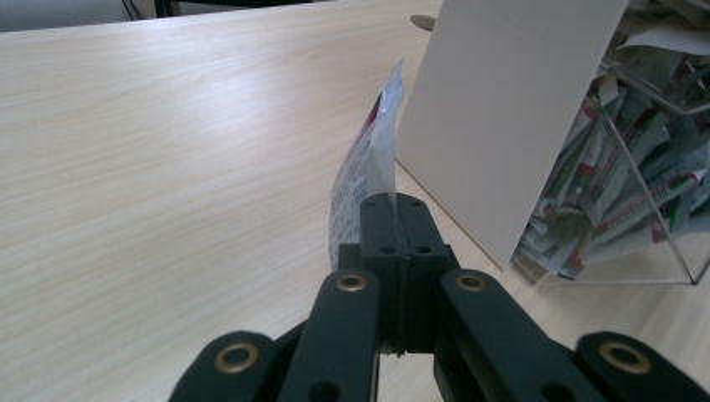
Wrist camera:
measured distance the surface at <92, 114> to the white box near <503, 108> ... 27 centimetres.
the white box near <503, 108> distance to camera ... 20 centimetres.
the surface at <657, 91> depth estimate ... 15 centimetres.
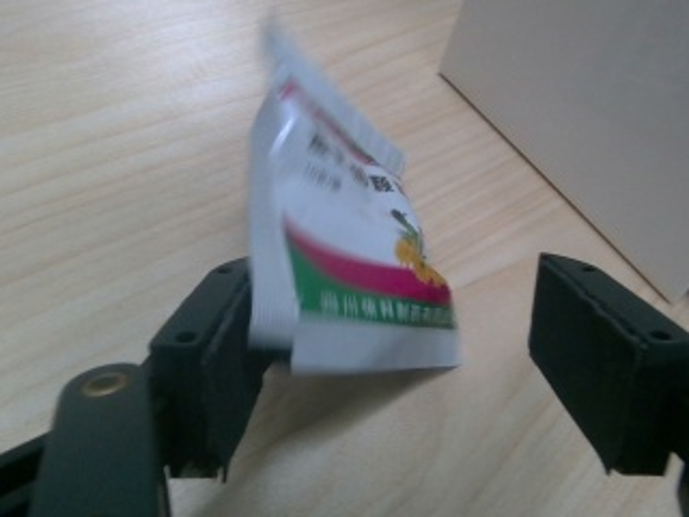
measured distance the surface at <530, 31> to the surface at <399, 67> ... 6 centimetres.
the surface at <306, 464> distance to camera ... 11 centimetres.
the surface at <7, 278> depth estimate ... 12 centimetres.
